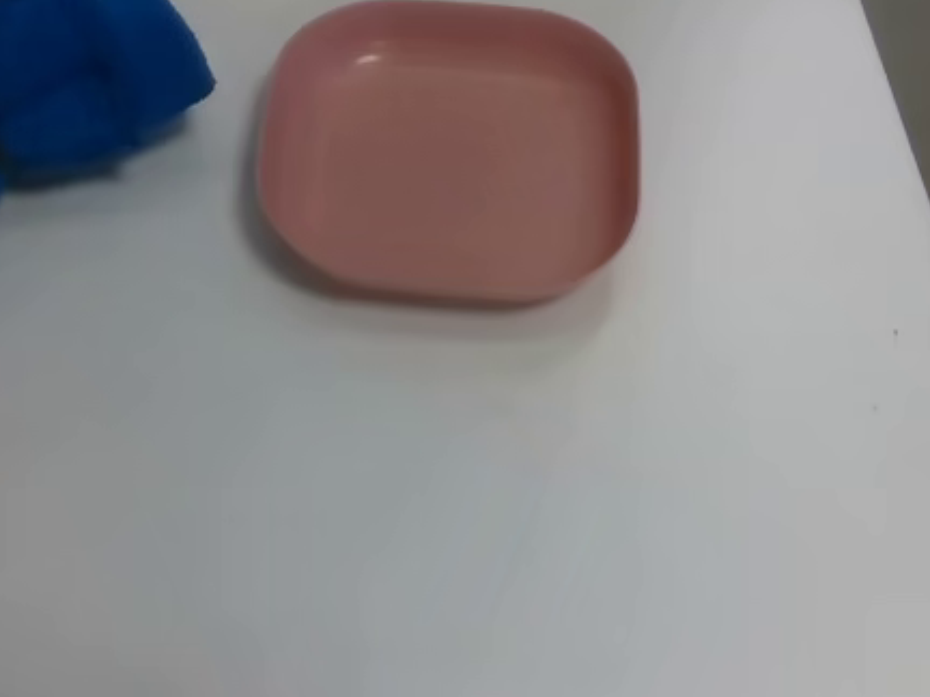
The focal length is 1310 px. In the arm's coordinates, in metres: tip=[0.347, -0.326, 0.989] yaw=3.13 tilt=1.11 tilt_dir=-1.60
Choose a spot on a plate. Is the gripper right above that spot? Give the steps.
Plate: pixel (446, 149)
Where the gripper would land: below the image
Gap right in the image ≈ 0.008 m
Gap up in the image ≈ 0.332 m
Image right, in the arm's axes = (cos(yaw), sin(yaw)) = (cos(3.13), sin(3.13)) = (-1.000, 0.012)
Image up, in the arm's axes = (-sin(yaw), cos(yaw)) = (-0.012, -1.000)
Move = gap right × image right + gap up × image up = 0.008 × (-1.000, 0.012) + 0.332 × (-0.012, -1.000) = (-0.012, -0.332) m
Goal = tip + move = (0.347, -0.326) + (-0.012, -0.332) = (0.335, -0.658) m
Length of the move = √((-0.012)² + (-0.332)²) = 0.332 m
Lined up (within 0.02 m)? 0.332 ≥ 0.02, so no
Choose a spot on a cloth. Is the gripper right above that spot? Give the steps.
Cloth: pixel (52, 72)
Where the gripper would land: below the image
Gap right in the image ≈ -0.129 m
Gap up in the image ≈ 0.304 m
Image right, in the arm's axes = (cos(yaw), sin(yaw)) = (cos(3.13), sin(3.13)) = (-1.000, 0.012)
Image up, in the arm's axes = (-sin(yaw), cos(yaw)) = (-0.012, -1.000)
Move = gap right × image right + gap up × image up = -0.129 × (-1.000, 0.012) + 0.304 × (-0.012, -1.000) = (0.125, -0.306) m
Goal = tip + move = (0.347, -0.326) + (0.125, -0.306) = (0.472, -0.632) m
Length of the move = √(0.125² + (-0.306)²) = 0.331 m
Lined up (within 0.02 m)? 0.331 ≥ 0.02, so no
